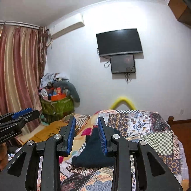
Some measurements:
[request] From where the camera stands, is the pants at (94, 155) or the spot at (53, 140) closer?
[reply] spot at (53, 140)
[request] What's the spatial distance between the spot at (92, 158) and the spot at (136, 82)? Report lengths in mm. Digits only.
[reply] 1338
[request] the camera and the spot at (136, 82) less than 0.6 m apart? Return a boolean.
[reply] False
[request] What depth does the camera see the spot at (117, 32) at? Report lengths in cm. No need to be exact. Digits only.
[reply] 122
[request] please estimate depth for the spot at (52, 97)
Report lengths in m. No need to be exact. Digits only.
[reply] 1.52
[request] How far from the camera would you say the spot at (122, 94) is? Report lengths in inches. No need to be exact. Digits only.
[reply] 61
